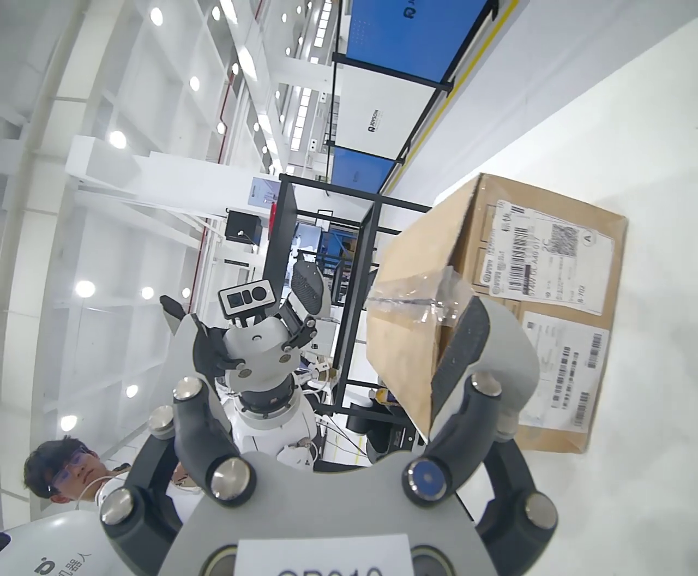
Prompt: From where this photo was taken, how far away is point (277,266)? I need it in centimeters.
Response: 98.4 cm

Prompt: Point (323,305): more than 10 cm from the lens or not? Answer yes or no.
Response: yes

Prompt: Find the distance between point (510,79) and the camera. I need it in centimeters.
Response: 146.1 cm

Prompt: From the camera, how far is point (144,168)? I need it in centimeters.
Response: 381.0 cm

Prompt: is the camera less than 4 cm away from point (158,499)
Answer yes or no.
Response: no

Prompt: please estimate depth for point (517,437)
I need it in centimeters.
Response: 23.0 cm

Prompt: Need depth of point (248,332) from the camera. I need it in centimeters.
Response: 25.2 cm

